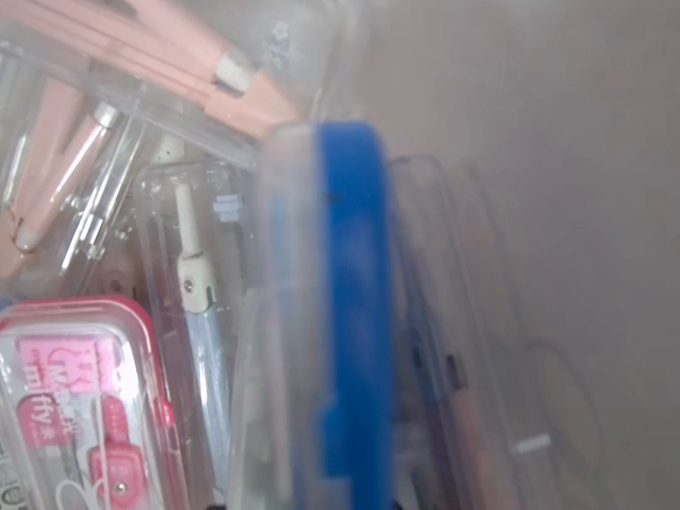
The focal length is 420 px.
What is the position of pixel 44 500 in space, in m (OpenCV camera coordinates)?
(-0.095, 0.073, 0.117)

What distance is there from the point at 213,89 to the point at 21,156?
2.70 inches

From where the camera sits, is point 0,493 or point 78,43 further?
point 0,493

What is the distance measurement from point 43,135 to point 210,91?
0.186 ft

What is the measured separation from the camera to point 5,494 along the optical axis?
0.123 metres

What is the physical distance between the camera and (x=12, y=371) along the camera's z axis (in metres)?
0.107

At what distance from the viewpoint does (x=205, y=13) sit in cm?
10.9

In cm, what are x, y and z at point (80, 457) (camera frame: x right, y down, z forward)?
(-8.1, 5.9, 11.6)

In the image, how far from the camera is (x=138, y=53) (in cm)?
10.0

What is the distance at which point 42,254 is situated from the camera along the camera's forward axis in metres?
0.127

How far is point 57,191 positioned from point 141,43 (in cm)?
5.3

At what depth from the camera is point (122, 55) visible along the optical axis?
0.327 ft

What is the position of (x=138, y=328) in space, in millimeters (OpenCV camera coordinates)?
(-58, 20, 112)

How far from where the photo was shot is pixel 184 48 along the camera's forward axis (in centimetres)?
10.0

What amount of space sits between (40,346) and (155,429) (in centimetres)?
4.0

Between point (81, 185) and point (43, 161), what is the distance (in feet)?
0.039

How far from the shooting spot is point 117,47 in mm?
99

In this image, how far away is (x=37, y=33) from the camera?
0.099 m

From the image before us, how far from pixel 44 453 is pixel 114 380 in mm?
34
